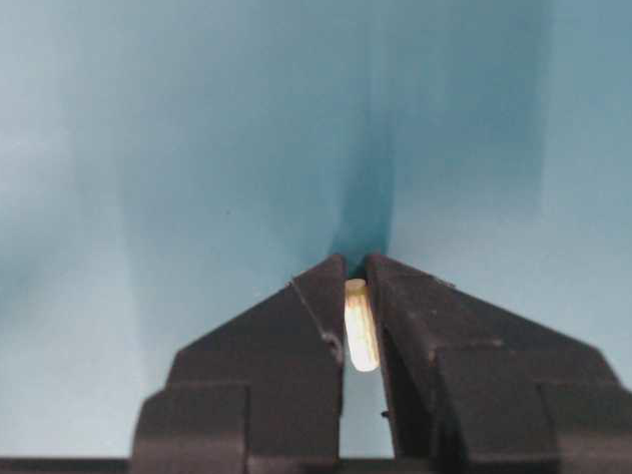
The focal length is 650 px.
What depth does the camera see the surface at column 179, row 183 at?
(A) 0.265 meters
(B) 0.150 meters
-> B
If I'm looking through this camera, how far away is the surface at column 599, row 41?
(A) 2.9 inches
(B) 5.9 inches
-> B
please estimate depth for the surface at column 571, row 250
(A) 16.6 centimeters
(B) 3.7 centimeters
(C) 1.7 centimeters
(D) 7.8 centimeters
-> A
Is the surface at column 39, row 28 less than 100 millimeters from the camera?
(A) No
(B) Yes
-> A
